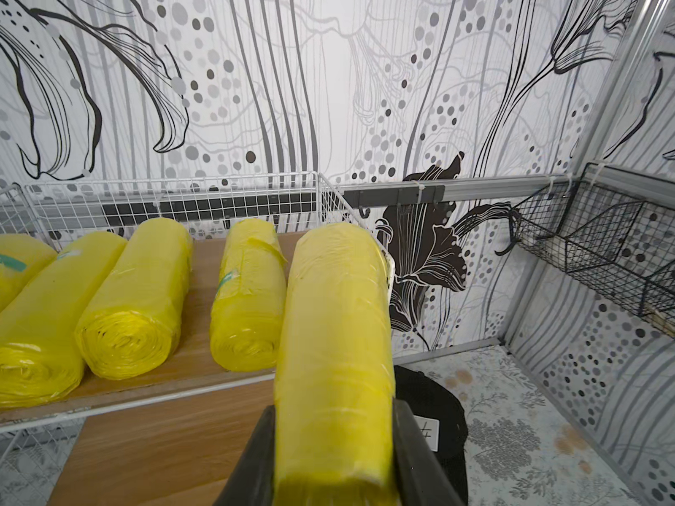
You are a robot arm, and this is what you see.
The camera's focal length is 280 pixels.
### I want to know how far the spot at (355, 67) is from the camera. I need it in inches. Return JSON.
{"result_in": 16.0}

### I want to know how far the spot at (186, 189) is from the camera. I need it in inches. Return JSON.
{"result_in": 16.6}

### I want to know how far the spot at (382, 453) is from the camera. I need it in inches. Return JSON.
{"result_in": 2.9}

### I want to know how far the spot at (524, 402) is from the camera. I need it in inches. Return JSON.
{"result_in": 24.7}

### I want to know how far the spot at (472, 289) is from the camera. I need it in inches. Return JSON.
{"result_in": 27.8}

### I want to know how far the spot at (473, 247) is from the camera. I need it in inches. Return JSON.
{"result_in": 25.3}

